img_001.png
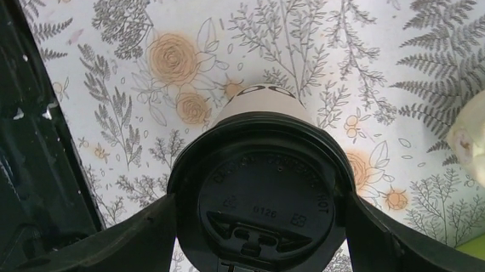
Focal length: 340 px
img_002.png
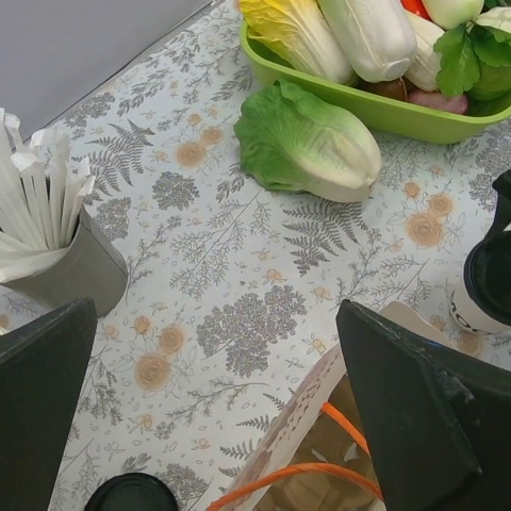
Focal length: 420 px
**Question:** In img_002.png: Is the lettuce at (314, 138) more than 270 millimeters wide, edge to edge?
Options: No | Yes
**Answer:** No

